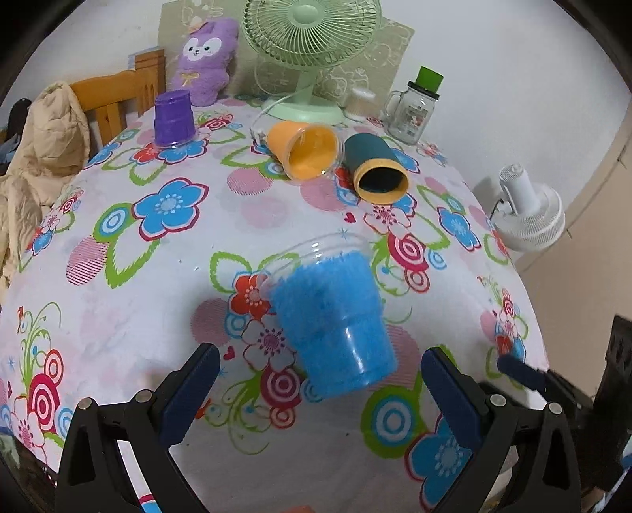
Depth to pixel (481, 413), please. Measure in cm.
5.7 cm
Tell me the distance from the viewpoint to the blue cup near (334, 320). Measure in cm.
11.9 cm
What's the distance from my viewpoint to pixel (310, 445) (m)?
0.128 m
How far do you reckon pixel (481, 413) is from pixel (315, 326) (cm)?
8.7 cm
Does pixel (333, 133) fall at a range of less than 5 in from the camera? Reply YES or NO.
NO
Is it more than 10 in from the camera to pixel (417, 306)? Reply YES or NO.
NO
